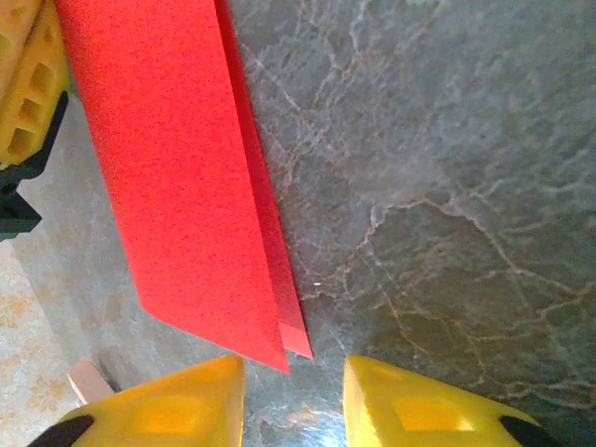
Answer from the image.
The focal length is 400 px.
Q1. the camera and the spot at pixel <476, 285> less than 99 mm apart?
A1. yep

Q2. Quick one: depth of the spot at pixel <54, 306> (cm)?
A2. 42.0 cm.

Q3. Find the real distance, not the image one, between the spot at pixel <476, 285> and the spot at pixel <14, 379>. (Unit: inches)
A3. Just about 27.2 in.

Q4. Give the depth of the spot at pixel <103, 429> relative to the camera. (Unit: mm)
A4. Somewhere near 60 mm.

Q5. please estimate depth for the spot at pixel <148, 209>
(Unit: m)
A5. Somewhere near 0.138 m.

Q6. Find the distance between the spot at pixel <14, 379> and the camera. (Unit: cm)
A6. About 55.4 cm from the camera.

